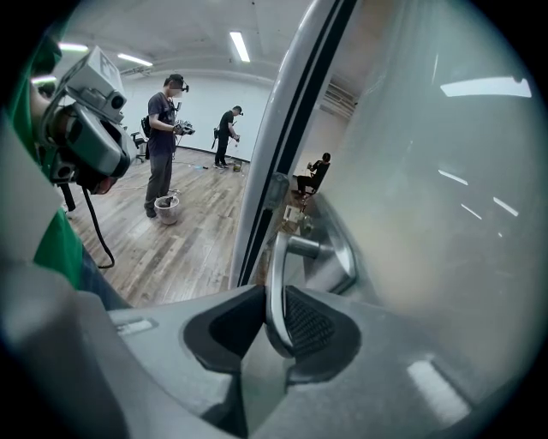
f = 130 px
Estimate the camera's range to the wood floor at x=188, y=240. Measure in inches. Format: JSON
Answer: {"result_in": 48.4}
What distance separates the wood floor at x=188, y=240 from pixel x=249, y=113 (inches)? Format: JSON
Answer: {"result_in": 159.6}
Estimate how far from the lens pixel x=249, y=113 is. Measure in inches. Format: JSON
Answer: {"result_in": 129.9}
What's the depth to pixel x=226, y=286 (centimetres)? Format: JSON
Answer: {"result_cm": 100.1}
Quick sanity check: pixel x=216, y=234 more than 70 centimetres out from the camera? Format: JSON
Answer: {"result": true}
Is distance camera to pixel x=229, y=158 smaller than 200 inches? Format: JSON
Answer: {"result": true}
